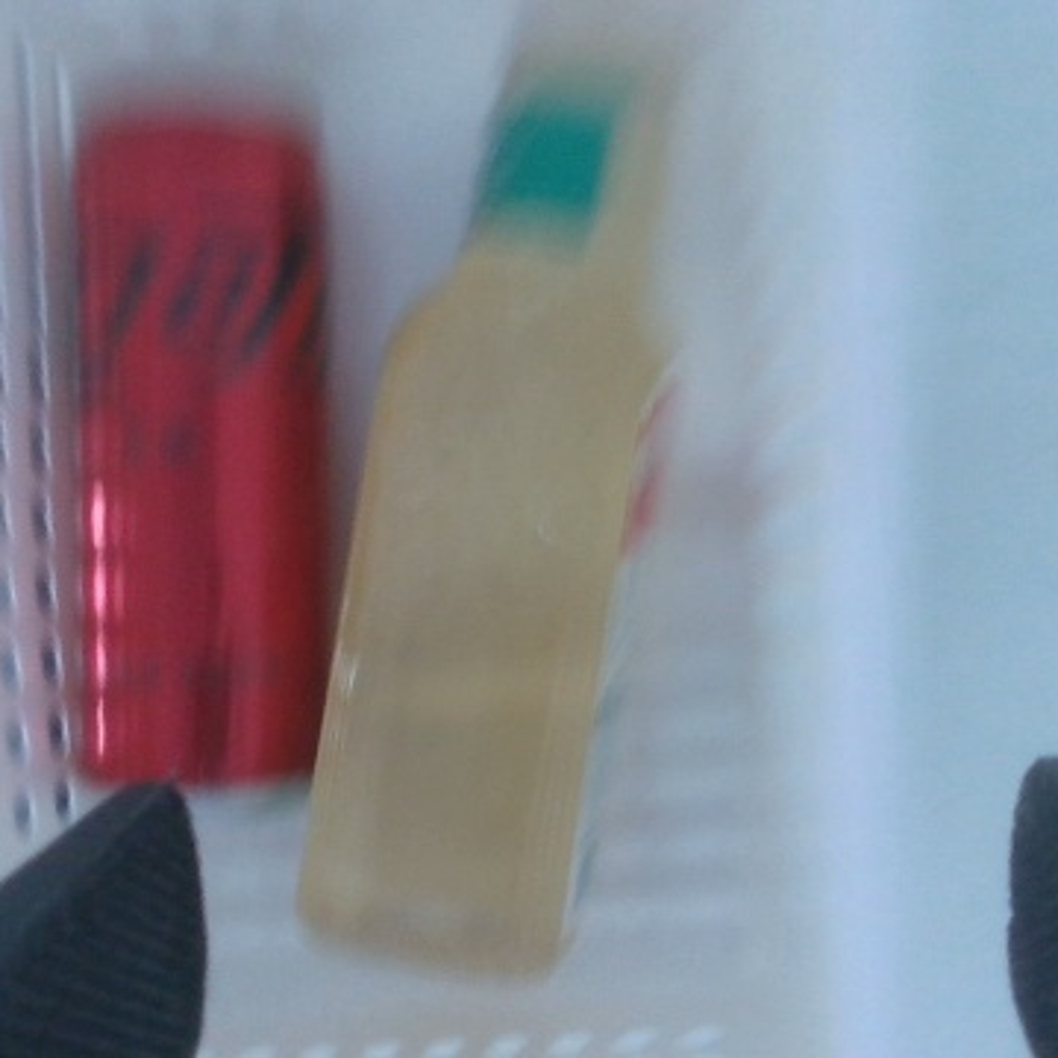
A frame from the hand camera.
The breadth of the red can is about 46 mm.
distance from the red can at x=198, y=442 to the yellow bottle at x=489, y=636 is roughly 70 mm
Tip to tip, the red can measures about 128 mm.
